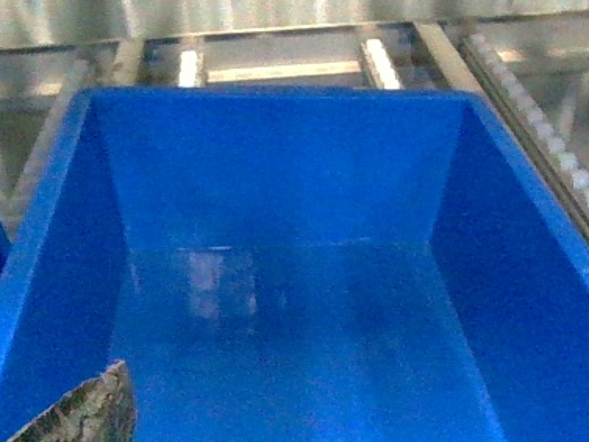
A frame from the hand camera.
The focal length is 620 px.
### Which is the closer of the two, point (63, 414) or the box @ (299, 416)?
I'd say point (63, 414).

### Tell me how far into the scene point (422, 395) sits, measured from the camera.
It's about 0.502 m away.

### The box @ (299, 416) from point (483, 13), distance?
Somewhere around 0.846 m.

### What's the difference between how far point (150, 208) is and how far point (546, 197) is from the camera?
My estimate is 0.174 m.

### Compute the norm of the vector from point (150, 208) to point (422, 395).
0.319 m

### Depth of point (216, 427) from the viewer?
Point (216, 427) sits about 0.477 m away.

### I need to know which is nearer the camera, point (483, 13) or point (474, 389).
Point (474, 389), by the look of it.

### Report the point-to-point distance between point (216, 427) and point (546, 197).
Just about 0.305 m.

